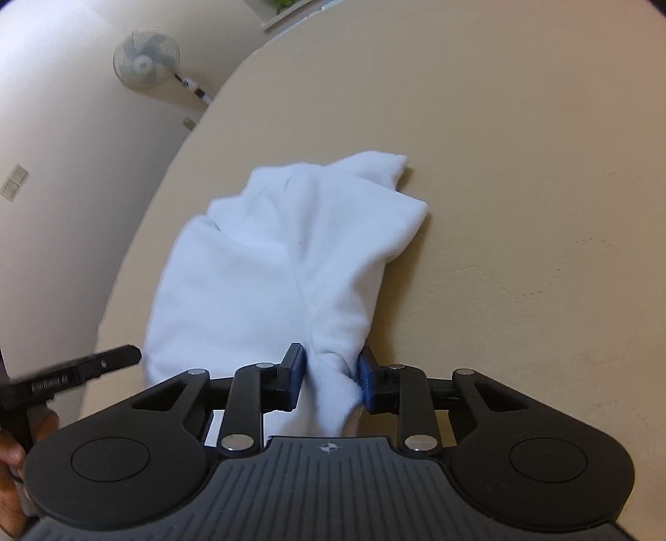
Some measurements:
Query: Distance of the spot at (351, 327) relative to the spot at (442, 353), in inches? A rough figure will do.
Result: About 3 inches
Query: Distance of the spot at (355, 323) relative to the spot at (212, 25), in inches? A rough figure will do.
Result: About 88 inches
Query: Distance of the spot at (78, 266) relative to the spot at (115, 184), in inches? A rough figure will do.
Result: About 21 inches
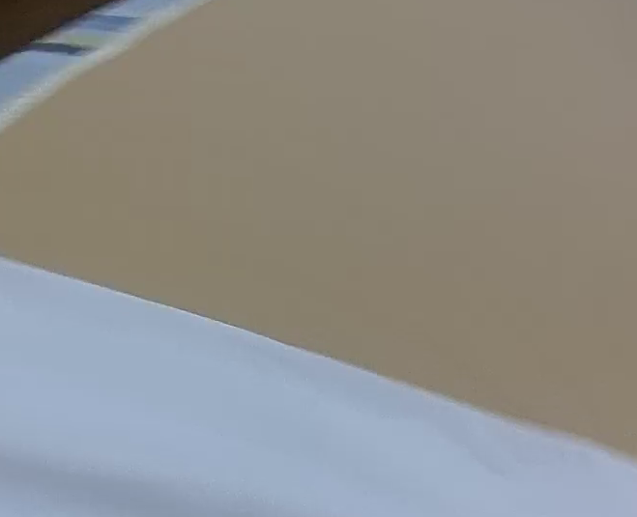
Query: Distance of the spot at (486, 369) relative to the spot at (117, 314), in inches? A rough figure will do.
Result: About 6 inches
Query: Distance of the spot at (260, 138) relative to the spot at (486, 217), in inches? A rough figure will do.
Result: About 5 inches
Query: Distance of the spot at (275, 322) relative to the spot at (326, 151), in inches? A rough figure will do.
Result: About 5 inches
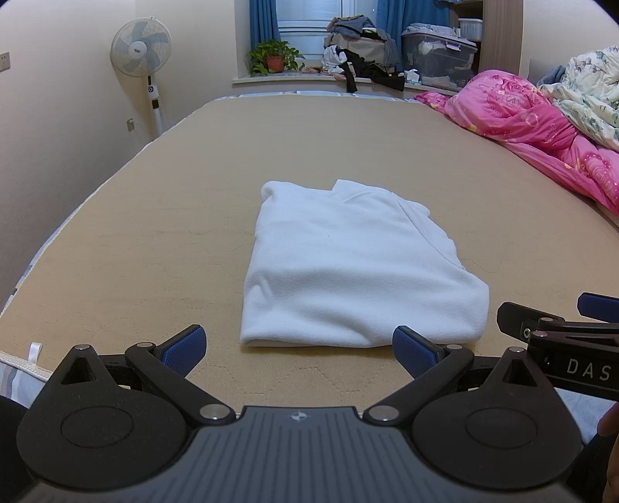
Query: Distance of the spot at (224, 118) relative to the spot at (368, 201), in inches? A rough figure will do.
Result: About 34 inches
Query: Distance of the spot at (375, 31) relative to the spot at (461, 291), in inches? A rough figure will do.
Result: About 95 inches
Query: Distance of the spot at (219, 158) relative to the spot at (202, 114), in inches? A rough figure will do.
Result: About 25 inches
